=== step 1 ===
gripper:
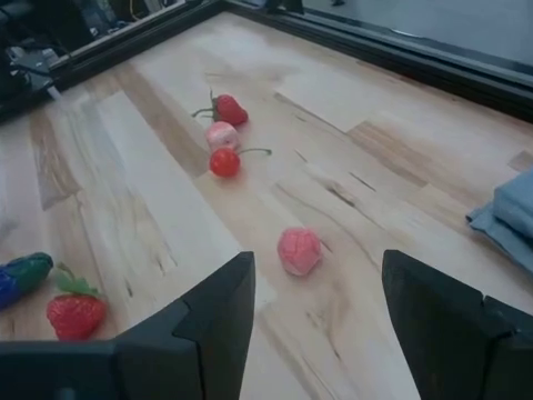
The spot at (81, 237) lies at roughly 12.5 inches from the camera.
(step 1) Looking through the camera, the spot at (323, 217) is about 10.1 inches away.
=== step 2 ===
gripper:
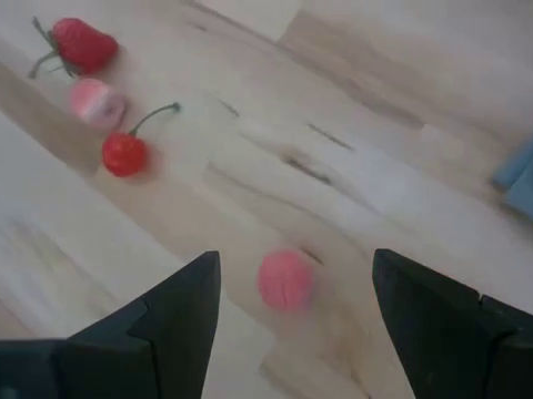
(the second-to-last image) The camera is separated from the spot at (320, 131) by 12.7 inches.
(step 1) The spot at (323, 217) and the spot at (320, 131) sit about 4.0 inches from each other.
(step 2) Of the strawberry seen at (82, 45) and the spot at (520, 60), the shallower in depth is the spot at (520, 60).
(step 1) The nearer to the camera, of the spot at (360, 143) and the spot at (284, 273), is the spot at (284, 273).
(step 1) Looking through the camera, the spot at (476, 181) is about 9.3 inches away.
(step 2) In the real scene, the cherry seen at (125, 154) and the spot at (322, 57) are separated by 4.7 inches, point to point.
